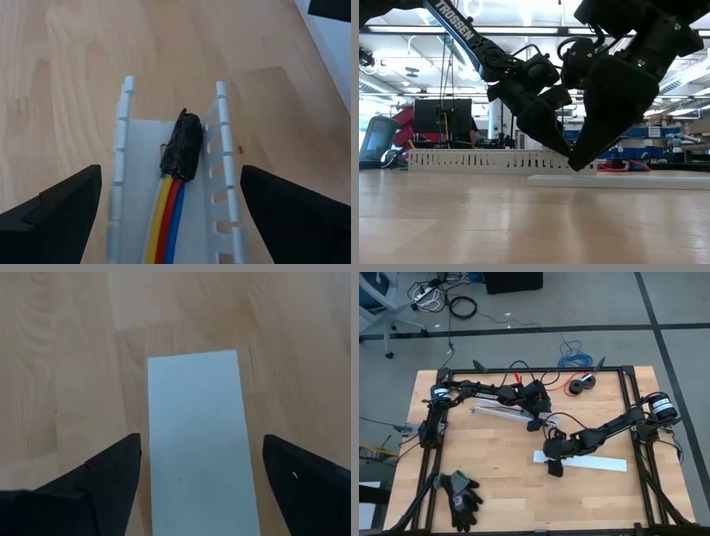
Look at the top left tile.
<question>Depth estimate for point (189,88), please.</question>
<answer>17.1 cm.</answer>
<question>How far away does point (335,180) sit from the point where this was shot?</question>
<answer>15.7 cm.</answer>
<question>Estimate, in the real 3D scene, the distance from point (189,88) to point (124,59).</question>
<answer>5.3 cm.</answer>
